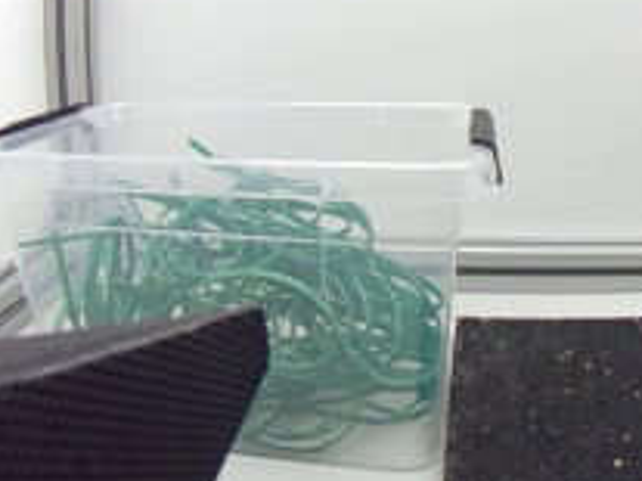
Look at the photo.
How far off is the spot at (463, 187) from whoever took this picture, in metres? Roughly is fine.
0.29
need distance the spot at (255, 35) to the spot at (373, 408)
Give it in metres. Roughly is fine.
0.39
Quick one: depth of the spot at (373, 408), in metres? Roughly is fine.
0.36
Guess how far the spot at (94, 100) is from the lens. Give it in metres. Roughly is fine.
0.66
